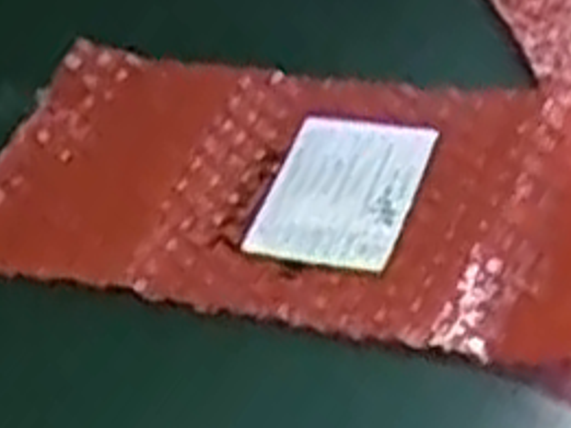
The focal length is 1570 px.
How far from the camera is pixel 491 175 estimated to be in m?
0.536

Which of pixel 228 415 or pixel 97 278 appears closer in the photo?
pixel 228 415

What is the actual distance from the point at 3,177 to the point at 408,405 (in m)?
0.188

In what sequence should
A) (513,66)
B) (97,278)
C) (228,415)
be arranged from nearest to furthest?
(228,415) → (97,278) → (513,66)

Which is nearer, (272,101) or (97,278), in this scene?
(97,278)

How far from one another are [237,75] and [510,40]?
10.4cm

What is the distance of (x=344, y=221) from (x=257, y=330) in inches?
2.22

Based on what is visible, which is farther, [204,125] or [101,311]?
[204,125]

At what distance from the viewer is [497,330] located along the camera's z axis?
489 mm

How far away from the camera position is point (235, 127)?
1.892ft

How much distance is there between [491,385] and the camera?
0.474 metres

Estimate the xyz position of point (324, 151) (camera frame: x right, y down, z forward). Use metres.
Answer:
(0.014, -0.022, 0.556)

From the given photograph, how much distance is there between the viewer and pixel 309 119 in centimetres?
57.4

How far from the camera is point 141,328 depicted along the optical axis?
1.662 feet

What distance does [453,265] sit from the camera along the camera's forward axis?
50.9 centimetres

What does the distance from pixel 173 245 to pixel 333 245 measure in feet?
0.177

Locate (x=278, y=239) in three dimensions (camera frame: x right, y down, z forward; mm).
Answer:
(-2, 9, 534)

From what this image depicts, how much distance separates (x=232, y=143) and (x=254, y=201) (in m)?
0.032

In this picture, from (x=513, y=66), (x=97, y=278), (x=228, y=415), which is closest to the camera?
(x=228, y=415)

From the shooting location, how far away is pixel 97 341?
0.505 meters

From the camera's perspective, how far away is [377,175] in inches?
21.42

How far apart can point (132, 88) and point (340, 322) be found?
0.154m

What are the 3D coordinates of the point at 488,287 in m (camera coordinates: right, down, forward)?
(0.065, 0.024, 0.500)
